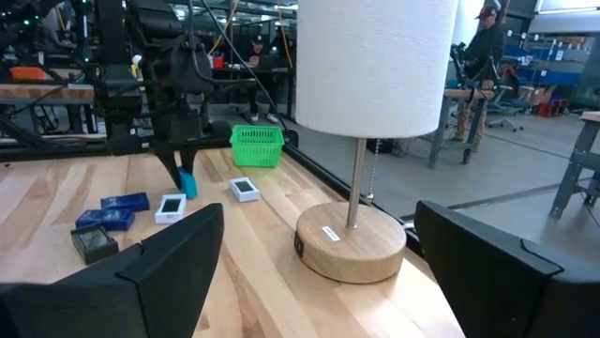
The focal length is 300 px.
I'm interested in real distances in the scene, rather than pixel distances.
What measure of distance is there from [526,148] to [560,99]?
1.45m

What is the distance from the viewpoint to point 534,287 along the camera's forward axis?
60 mm

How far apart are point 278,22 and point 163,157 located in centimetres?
440.6

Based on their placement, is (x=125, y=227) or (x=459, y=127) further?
(x=459, y=127)

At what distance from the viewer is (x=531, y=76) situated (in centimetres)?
482.2

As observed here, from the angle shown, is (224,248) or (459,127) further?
(459,127)

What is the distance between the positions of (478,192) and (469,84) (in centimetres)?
112.2

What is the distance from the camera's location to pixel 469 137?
340.2 cm

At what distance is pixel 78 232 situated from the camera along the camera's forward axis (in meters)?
0.37

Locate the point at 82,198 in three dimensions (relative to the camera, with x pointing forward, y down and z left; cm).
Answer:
(47.9, 4.7, 33.9)

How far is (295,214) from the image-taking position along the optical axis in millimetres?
482

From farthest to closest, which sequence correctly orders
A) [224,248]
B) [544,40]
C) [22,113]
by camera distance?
[544,40] → [22,113] → [224,248]

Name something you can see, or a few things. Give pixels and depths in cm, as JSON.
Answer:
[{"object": "table", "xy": [253, 244], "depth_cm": 40.0}]

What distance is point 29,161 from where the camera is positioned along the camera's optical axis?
603 mm

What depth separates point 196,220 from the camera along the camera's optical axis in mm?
89

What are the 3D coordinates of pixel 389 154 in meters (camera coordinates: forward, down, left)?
(3.661, -0.173, -1.110)

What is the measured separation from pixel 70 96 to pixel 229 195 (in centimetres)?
138.0

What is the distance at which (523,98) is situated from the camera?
16.676ft
